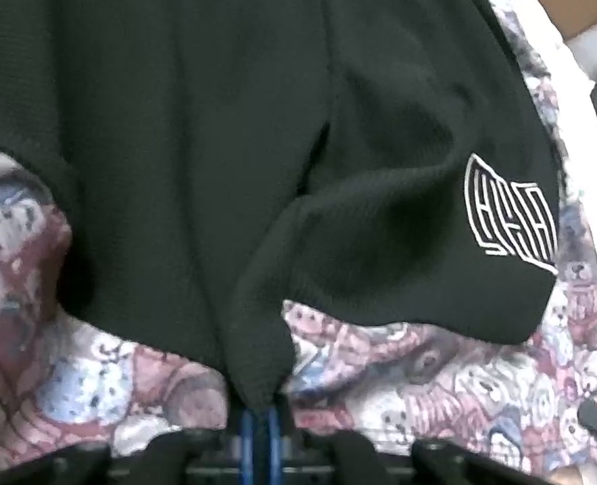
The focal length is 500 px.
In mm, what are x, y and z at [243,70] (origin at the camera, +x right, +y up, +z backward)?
(-26, 86, -234)

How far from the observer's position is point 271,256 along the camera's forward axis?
0.195 m

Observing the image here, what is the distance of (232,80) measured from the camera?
0.230 metres

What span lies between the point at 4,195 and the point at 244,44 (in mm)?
159

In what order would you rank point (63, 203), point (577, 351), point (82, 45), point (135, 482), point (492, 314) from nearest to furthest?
point (135, 482), point (63, 203), point (82, 45), point (492, 314), point (577, 351)

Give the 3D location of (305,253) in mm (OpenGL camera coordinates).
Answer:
(3, -4, -204)

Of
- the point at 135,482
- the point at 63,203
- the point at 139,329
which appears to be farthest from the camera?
the point at 139,329

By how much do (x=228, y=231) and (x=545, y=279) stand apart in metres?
0.220

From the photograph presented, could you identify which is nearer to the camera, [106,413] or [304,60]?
[106,413]

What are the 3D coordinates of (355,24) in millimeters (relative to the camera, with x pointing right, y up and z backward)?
(36, 130, -275)

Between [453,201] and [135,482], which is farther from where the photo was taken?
[453,201]

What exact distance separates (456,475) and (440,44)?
1.035 ft

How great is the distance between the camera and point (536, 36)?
0.463m

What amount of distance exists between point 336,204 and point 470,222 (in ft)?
0.350

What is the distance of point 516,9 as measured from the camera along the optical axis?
1.527ft

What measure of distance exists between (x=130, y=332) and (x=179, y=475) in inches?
3.62

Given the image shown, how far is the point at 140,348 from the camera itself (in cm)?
15.7

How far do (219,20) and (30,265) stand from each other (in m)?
0.173

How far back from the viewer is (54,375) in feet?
0.480

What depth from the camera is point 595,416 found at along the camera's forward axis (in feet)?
0.950

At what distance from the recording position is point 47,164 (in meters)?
0.133

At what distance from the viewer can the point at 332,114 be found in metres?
0.247
